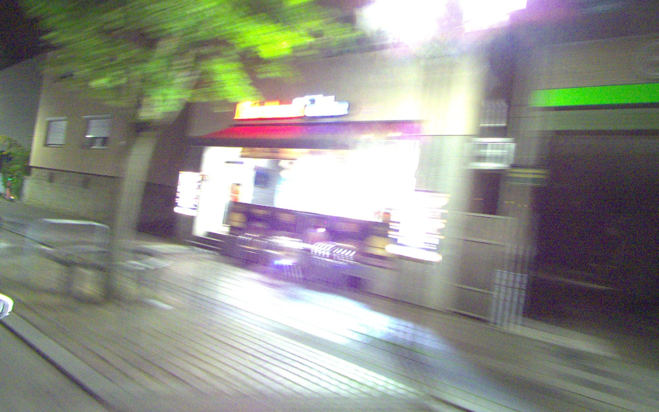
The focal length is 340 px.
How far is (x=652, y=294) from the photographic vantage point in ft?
32.0

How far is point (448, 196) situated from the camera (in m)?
6.45

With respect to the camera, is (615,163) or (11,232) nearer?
(615,163)

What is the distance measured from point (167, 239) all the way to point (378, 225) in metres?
7.10

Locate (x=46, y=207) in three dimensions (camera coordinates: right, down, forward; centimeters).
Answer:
(-1314, -35, 1565)

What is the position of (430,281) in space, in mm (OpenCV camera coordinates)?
(1913, 1210, 6492)

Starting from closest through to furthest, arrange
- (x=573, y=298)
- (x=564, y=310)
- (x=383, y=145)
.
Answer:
(x=383, y=145) → (x=564, y=310) → (x=573, y=298)

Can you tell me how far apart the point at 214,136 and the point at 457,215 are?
589 cm

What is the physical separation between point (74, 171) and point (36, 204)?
160 inches

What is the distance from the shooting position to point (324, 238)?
311 inches

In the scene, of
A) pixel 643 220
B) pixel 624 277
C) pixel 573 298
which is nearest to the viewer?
pixel 573 298

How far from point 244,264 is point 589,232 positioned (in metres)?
42.7

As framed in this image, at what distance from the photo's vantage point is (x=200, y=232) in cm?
1020

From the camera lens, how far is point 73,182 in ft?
47.3

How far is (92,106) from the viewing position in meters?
14.0

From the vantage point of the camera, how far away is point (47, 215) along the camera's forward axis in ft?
42.8

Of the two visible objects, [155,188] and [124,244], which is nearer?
[124,244]

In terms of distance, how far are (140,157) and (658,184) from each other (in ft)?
34.9

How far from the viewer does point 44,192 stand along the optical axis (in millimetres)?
15895

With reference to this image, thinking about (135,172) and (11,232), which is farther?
(11,232)

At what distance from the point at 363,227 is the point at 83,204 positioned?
12519 mm

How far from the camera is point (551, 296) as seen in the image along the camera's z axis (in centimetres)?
1062

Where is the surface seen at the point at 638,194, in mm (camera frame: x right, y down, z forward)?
(8531, -548, 9394)
